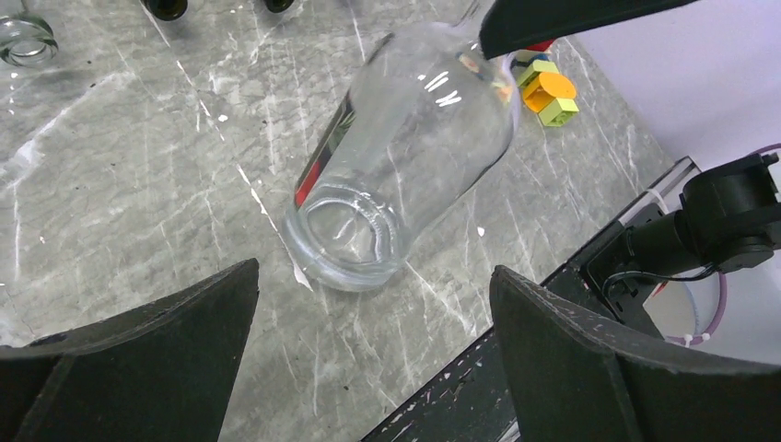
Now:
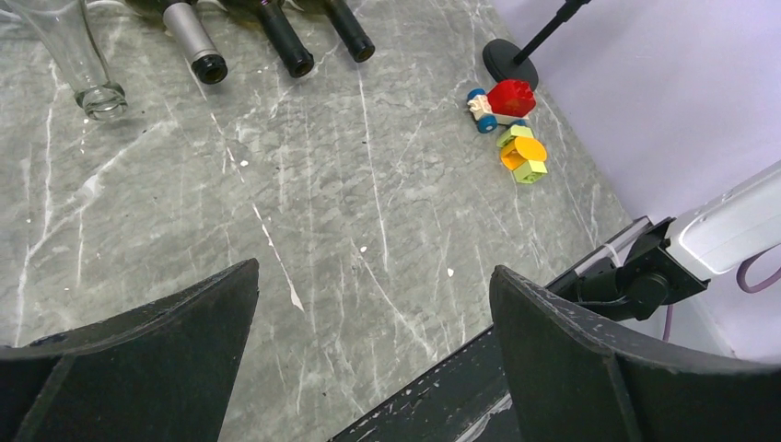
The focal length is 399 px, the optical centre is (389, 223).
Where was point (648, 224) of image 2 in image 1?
[691, 165]
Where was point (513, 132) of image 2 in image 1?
[536, 67]
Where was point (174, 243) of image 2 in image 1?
[142, 218]
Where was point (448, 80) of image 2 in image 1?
[455, 16]
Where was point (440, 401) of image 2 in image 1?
[485, 382]
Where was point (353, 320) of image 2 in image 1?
[372, 296]
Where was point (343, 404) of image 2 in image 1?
[371, 398]
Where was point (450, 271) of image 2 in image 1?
[481, 230]
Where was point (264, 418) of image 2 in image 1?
[274, 424]
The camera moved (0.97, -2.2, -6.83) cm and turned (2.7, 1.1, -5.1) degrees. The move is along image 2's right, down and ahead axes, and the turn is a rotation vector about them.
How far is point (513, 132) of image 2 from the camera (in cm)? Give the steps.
In image 1: (536, 67)
Lens distortion: small
Without the rotation = (536, 67) rotated by (-2.7, -1.1, 5.1) degrees = (537, 102)
Disparity in y = 102 - 132 = -30 px
Pixels from centre = 102 - 223 = -121 px
Depth = (focal length * move down - pixels from centre * move ahead) / disparity = (399 * (-2.2) - (-121) * (-6.83)) / (-30) = (-877.8 - 826.43) / (-30) = -1704.23 / (-30) = 56.8 cm
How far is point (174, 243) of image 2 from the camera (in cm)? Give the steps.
In image 1: (142, 218)
Lens distortion: small
Without the rotation = (142, 218) rotated by (-2.7, -1.1, 5.1) degrees = (132, 214)
Disparity in x = 132 - 174 = -42 px
Pixels from centre = 132 - 389 = -257 px
Depth = (focal length * move right - pixels from centre * move ahead) / disparity = (399 * 0.97 - (-257) * (-6.83)) / (-42) = (387.03 - 1755.31) / (-42) = -1368.28 / (-42) = 32.6 cm
